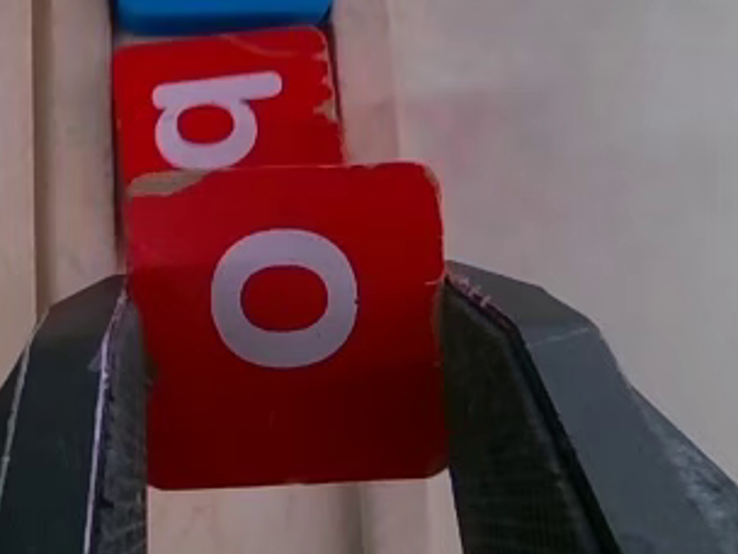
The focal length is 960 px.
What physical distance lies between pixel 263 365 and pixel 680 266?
0.076m

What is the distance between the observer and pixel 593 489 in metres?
0.066

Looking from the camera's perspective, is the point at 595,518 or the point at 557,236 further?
the point at 557,236

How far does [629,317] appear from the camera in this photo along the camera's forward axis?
0.141m

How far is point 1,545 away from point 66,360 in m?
0.020

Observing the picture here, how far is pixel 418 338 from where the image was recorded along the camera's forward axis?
9.3cm

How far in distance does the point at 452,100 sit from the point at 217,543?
2.74 inches

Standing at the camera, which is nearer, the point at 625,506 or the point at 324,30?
the point at 625,506

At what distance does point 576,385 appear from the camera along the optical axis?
7.5 cm

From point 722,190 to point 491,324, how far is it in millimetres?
76

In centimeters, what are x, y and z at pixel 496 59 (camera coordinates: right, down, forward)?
(1.8, -3.2, 14.2)

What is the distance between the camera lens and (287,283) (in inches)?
3.56

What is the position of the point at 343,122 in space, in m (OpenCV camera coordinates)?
(-0.004, -0.022, 0.135)

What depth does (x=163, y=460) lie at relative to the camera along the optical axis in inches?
3.57

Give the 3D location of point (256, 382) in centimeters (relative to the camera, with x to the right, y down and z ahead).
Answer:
(-1.1, 1.0, 9.1)

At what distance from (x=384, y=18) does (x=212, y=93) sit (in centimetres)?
2.9

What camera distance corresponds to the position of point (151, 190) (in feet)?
0.292

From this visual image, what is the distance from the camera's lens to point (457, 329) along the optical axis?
8.9 centimetres

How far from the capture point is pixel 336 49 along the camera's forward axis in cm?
13.7

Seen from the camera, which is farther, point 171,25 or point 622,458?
point 171,25

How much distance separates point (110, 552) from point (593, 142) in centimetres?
10.2
